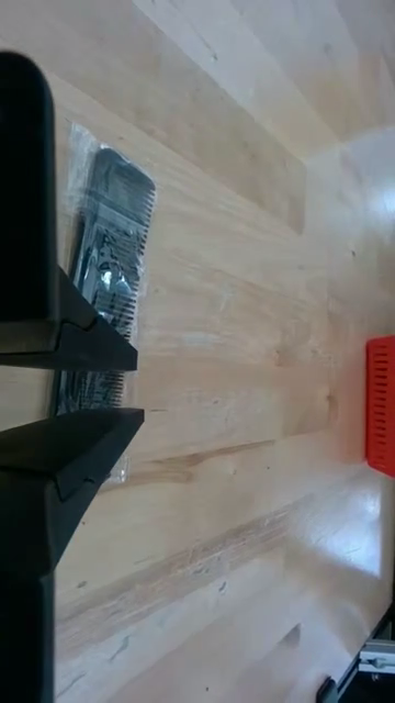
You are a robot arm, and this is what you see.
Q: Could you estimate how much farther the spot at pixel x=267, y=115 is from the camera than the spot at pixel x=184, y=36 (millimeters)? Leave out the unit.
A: 49
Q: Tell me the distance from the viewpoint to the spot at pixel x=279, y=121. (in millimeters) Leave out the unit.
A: 221
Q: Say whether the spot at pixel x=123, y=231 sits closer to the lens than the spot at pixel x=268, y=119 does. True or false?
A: true
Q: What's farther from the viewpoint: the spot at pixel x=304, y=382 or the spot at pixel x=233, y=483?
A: spot at pixel x=304, y=382
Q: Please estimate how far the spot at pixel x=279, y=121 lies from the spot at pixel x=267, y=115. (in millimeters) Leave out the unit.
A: 14
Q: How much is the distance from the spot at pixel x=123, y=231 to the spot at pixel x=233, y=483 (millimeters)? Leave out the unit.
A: 145
